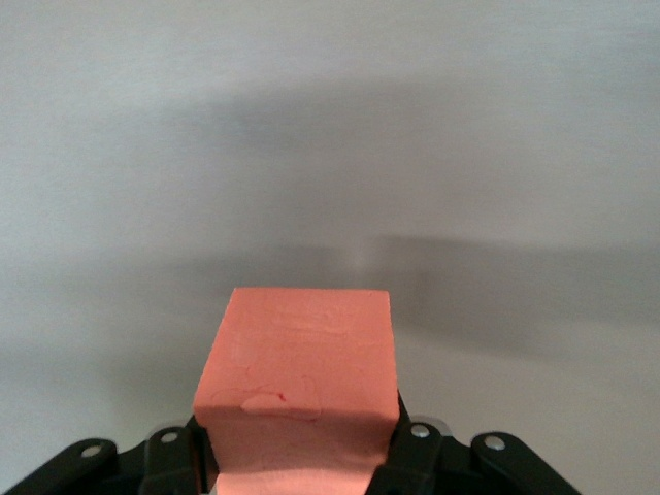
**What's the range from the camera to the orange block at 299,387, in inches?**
4.6 inches

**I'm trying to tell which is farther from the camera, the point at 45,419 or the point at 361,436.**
the point at 45,419

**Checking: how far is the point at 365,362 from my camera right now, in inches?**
4.9 inches

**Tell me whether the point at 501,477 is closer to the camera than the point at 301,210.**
yes

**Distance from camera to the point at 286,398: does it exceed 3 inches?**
yes

